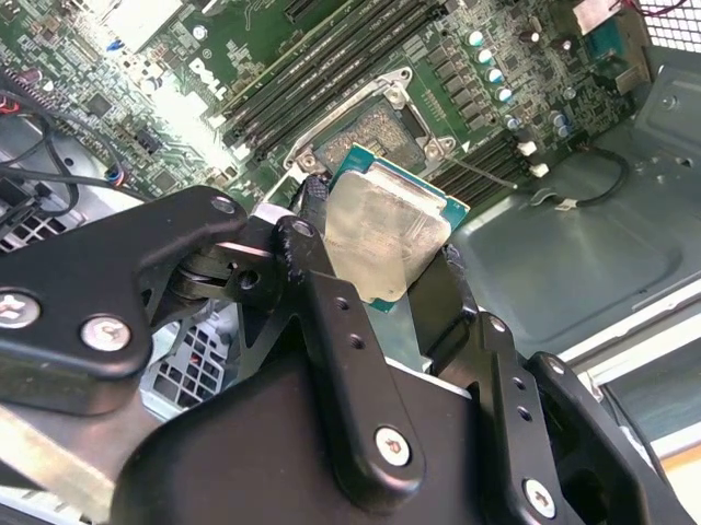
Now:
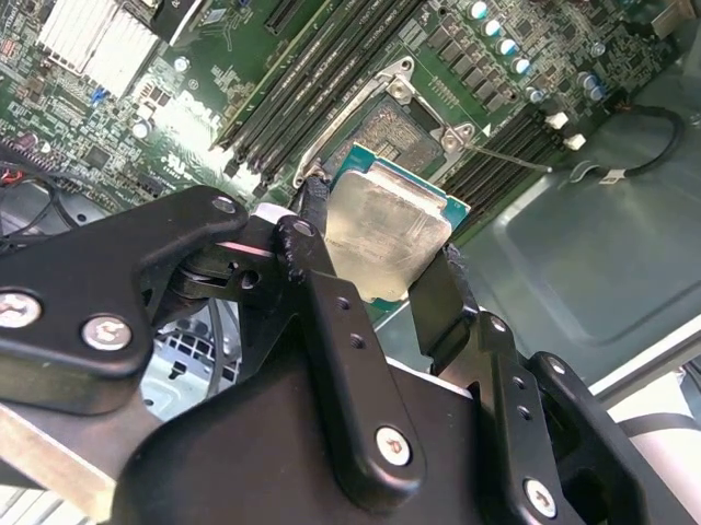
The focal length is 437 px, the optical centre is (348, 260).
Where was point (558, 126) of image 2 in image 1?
[527, 153]
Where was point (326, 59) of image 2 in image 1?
[335, 55]
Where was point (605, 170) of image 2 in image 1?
[561, 198]
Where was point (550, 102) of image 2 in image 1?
[523, 131]
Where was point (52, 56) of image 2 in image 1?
[75, 0]
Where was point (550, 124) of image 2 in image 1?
[521, 150]
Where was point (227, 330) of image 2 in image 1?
hidden
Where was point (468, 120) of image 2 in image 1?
[451, 134]
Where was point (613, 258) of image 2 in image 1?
[557, 273]
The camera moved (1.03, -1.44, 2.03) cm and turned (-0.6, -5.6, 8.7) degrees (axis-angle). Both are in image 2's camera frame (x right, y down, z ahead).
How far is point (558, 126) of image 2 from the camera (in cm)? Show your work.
Same point in image 1: (527, 153)
Lens distortion: small
With the camera's turn undone = (527, 153) rotated by (0.6, 5.6, -8.7) degrees = (560, 113)
Parallax in y = 113 - 126 = -13 px
Pixels from centre = 113 - 260 = -147 px
Depth = (focal length × move down - pixels from centre × move ahead) / parallax = (437 × (-1.44) - (-147) × 2.03) / (-13) = (-629.28 - (-298.41)) / (-13) = -330.87 / (-13) = 25.5 cm
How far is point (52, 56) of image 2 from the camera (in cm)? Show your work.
Same point in image 1: (75, 0)
Lens distortion: small
With the camera's turn undone = (75, 0) rotated by (0.6, 5.6, -8.7) degrees = (96, 48)
Parallax in x = 96 - 52 = 44 px
Pixels from centre = 96 - 348 = -252 px
Depth = (focal length × move right - pixels from centre × move ahead) / parallax = (437 × 1.03 - (-252) × 2.03) / 44 = (450.11 - (-511.56)) / 44 = 961.67 / 44 = 21.9 cm
